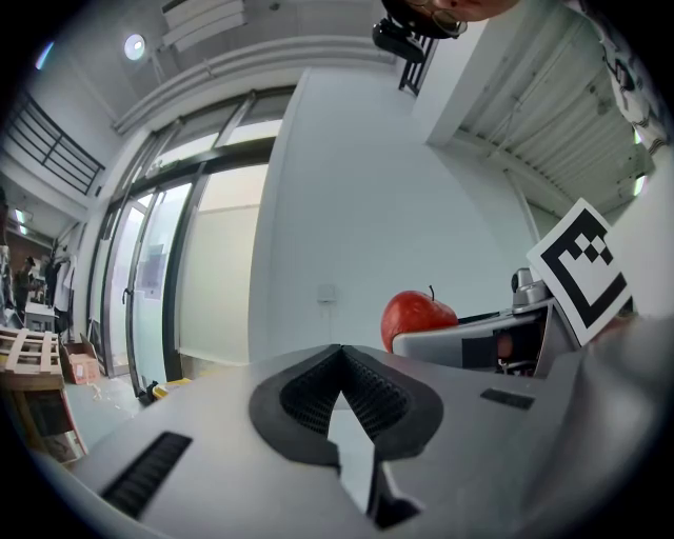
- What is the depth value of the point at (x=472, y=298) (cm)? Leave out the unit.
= 73.1
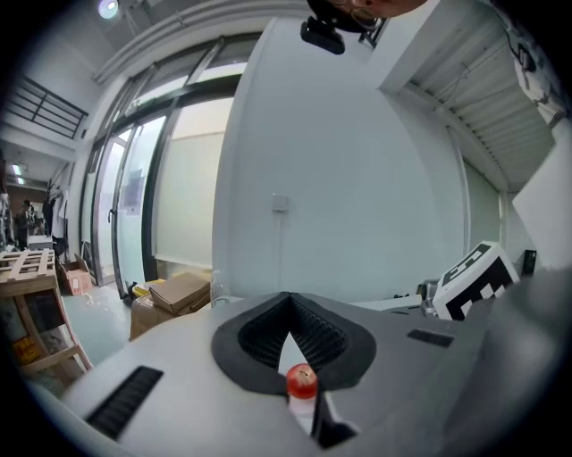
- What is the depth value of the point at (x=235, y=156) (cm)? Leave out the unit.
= 70.1
